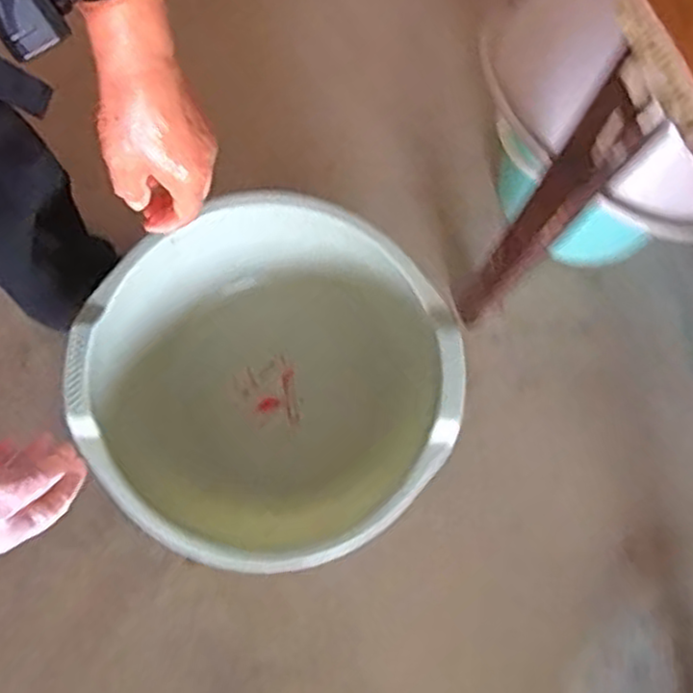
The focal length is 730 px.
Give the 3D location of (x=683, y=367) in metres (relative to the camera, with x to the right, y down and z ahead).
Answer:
(0.481, 0.029, 1.037)

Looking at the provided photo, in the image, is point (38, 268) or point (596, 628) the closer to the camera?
point (38, 268)

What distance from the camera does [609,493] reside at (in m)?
0.993

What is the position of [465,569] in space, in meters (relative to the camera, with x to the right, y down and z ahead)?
(0.156, 0.293, 0.956)

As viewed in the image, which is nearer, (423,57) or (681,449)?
(681,449)

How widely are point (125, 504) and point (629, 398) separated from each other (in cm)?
69.0

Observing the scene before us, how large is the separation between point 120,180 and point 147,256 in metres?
0.412

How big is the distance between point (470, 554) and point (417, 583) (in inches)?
3.18

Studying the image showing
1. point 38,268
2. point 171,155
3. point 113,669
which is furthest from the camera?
point 113,669

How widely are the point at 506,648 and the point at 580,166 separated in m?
0.610

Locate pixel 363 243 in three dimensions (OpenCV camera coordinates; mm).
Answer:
(20, -120, 844)

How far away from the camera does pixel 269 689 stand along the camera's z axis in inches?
35.13

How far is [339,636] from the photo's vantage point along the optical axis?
899mm

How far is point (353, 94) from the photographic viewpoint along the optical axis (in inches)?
48.51

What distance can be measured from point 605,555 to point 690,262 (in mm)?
438

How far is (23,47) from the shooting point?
1.260ft

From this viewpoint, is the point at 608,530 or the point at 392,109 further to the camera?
the point at 392,109

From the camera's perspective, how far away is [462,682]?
0.896 metres

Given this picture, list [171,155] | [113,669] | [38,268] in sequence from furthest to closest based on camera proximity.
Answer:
[113,669] → [38,268] → [171,155]

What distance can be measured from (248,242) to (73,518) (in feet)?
1.438

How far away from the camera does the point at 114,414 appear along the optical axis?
3.061ft

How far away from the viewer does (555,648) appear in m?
0.923

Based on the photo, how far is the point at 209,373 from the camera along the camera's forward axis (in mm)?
984
